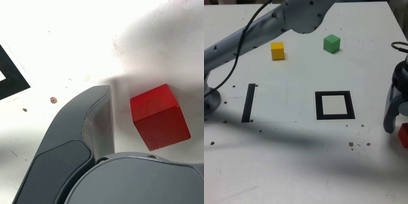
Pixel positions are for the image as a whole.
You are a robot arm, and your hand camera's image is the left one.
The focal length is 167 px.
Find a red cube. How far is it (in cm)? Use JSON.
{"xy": [159, 117], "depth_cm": 13.6}
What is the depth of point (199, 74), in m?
0.15
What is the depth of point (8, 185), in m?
0.27
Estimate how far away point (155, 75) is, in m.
0.16
